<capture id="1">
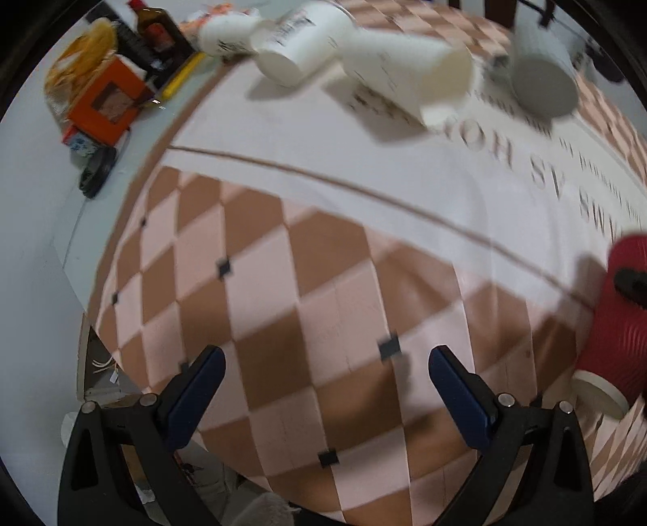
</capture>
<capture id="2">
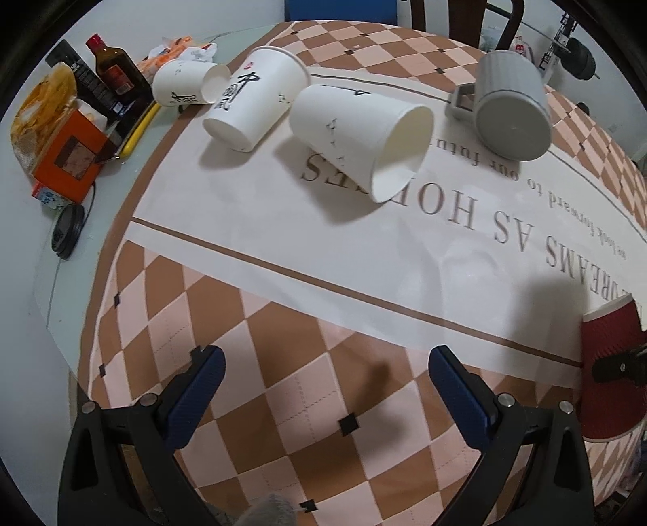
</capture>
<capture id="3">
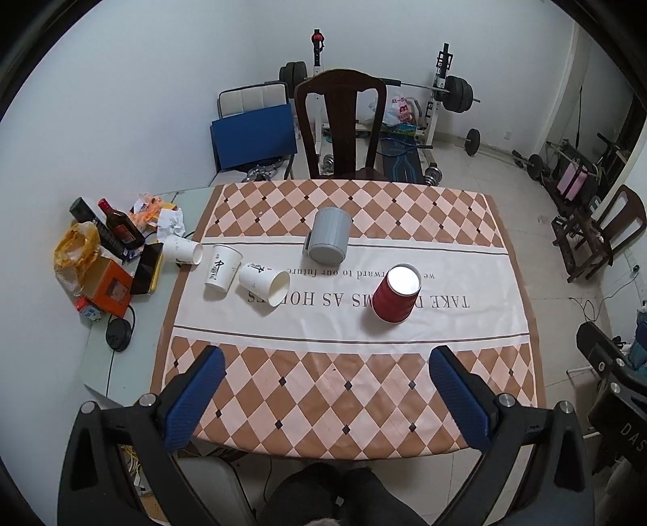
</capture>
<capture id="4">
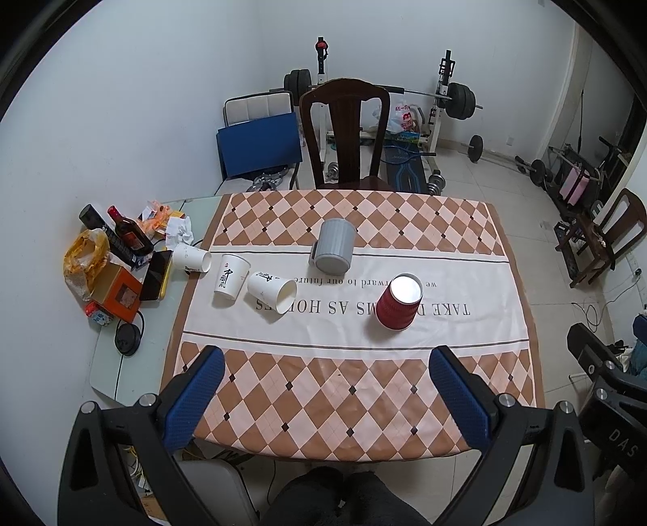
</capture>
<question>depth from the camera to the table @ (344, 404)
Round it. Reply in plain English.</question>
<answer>Roughly 40 centimeters.</answer>
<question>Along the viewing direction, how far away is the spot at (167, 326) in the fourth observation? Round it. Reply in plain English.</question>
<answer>The depth is 49 centimeters.</answer>
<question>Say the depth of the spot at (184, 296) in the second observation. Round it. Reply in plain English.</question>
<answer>Approximately 17 centimeters.</answer>
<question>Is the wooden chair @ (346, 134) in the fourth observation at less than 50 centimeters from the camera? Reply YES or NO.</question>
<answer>NO</answer>
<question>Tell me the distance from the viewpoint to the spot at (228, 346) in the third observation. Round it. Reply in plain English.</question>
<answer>Around 44 centimeters.</answer>
